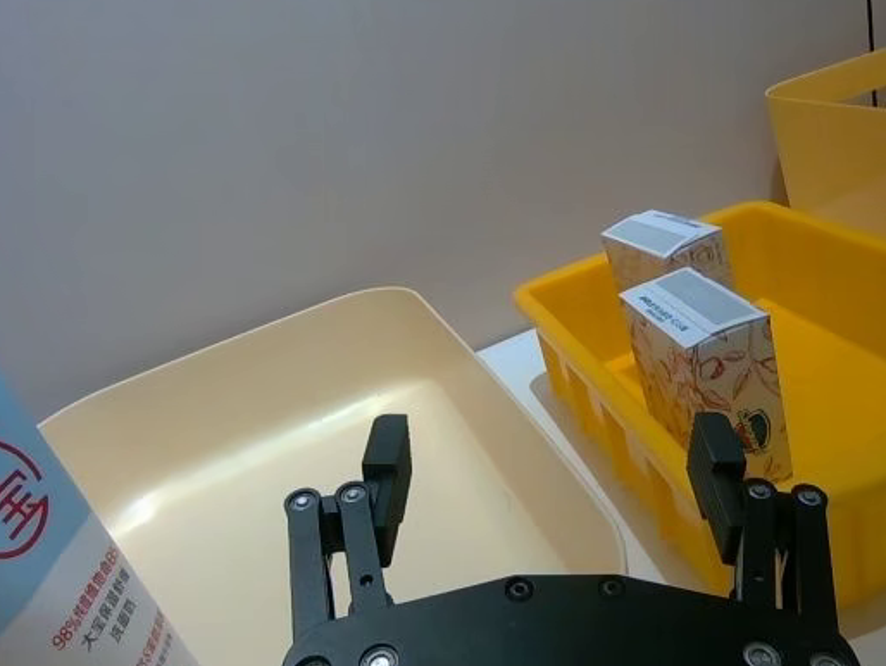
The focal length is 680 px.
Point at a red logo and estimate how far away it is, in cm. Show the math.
Location: (14, 504)
Opposite edges: (12, 447), (12, 556)
Size in the image = 556 - 447 = 109 px
Real size ≈ 3.4 cm
Distance from the camera = focal length × real size / size in the image = 680 × 3.4 / 109 = 21.2 cm
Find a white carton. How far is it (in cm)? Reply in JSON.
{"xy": [704, 347], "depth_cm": 24.6}
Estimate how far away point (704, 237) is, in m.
0.33
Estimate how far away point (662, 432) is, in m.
0.26
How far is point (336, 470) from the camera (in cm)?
41.4
